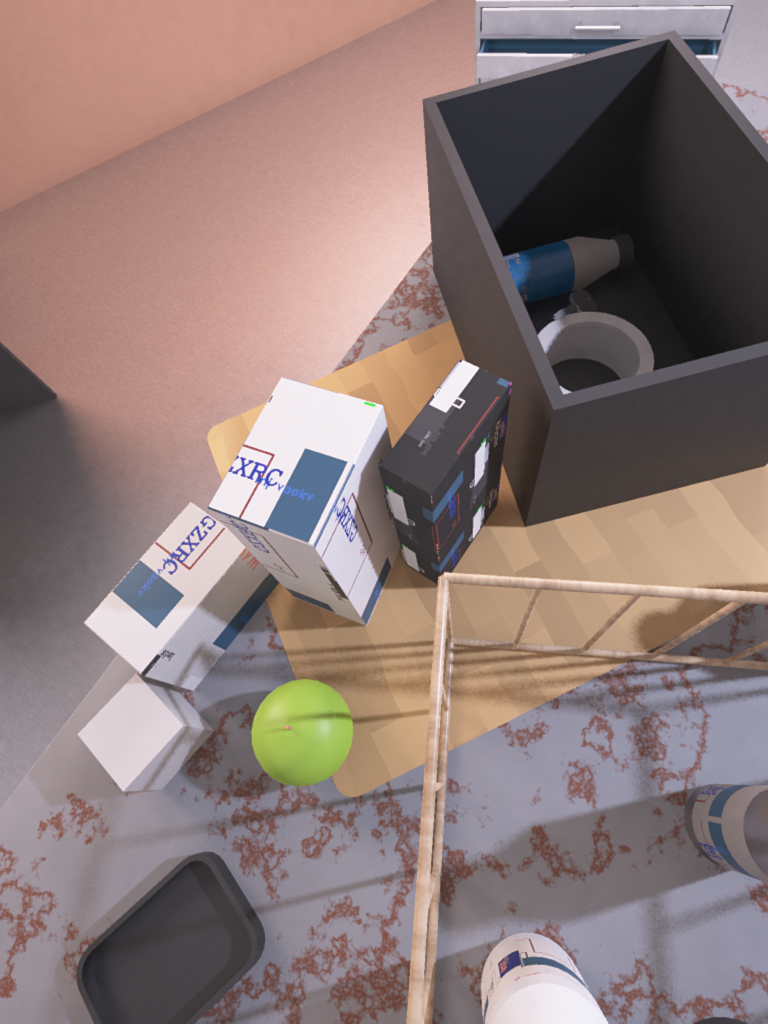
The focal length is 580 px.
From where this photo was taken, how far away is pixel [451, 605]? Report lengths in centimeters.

45.7 cm

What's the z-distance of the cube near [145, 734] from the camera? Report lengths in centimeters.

39.4 cm

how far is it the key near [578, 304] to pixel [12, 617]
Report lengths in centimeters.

162.2 cm

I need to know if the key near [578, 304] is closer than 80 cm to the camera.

yes

